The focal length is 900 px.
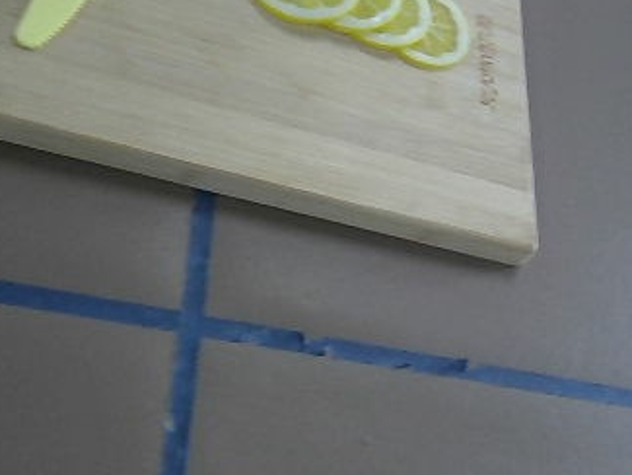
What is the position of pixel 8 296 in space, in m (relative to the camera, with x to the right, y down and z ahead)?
(-0.118, 0.023, 0.362)

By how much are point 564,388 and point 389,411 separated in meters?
0.099

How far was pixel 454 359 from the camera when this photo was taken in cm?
41.9

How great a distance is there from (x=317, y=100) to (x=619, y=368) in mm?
205

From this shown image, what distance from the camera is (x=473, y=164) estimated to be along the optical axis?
18.35 inches

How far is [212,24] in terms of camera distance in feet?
1.482

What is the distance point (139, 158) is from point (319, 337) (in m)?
0.109

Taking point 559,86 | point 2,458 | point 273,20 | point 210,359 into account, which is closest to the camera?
point 2,458

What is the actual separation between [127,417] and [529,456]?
0.182 meters

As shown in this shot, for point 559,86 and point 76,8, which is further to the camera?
point 559,86

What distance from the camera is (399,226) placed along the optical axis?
0.436 metres

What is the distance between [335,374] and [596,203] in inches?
8.12

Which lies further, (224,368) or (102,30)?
(102,30)

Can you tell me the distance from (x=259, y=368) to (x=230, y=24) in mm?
175

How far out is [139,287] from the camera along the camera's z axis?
0.383 m

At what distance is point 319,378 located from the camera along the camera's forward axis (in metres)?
0.390

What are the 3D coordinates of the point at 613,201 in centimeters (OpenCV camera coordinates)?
(17.2, -2.1, 51.5)

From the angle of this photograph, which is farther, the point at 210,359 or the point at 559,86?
the point at 559,86

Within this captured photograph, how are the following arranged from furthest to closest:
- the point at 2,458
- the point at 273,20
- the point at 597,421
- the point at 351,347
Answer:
the point at 273,20
the point at 597,421
the point at 351,347
the point at 2,458

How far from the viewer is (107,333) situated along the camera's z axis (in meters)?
0.368

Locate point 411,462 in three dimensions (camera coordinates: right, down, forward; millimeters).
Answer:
(41, 97, 384)

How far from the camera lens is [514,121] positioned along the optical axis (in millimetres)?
494

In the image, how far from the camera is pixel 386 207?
0.431 meters
